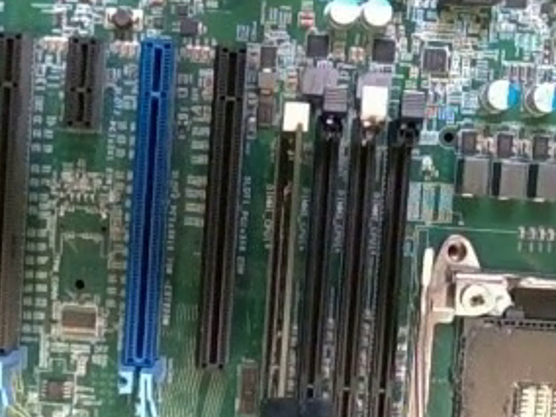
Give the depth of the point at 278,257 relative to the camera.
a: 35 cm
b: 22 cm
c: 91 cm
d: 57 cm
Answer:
b
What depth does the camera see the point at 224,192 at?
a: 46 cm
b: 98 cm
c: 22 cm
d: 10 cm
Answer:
c
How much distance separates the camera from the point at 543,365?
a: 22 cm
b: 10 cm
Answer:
a
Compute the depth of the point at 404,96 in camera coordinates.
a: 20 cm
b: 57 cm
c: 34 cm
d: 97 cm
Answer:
a
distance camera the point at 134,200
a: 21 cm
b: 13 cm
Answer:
a
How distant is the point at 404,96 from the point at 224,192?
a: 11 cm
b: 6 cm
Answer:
b
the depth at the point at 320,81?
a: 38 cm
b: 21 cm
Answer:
b
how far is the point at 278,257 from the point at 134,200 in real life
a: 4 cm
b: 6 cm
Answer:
a
